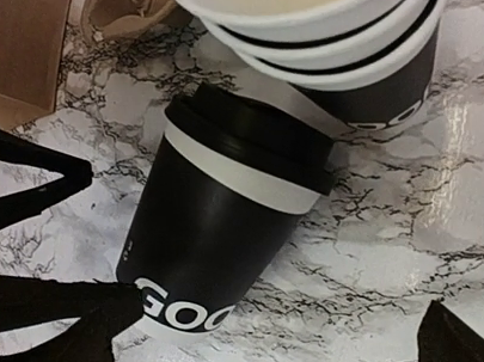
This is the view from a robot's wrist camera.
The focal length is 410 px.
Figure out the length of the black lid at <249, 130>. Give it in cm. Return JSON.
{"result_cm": 7.3}
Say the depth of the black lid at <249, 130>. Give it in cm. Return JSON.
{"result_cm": 16.6}
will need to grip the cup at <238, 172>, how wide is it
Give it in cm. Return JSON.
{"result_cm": 6.9}
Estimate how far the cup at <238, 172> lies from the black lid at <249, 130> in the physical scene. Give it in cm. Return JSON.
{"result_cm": 1.7}
